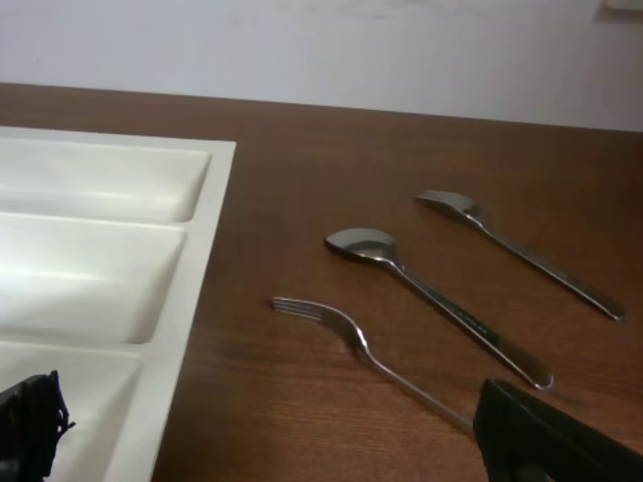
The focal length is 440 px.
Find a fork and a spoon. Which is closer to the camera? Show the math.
Fork: pixel (454, 205), depth ~ 39.9 cm
Spoon: pixel (359, 243), depth ~ 35.8 cm
Comparison: 35.8 < 39.9
Closer to the camera: spoon
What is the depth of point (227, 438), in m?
0.239
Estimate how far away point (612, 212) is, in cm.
42.0
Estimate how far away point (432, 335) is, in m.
0.297
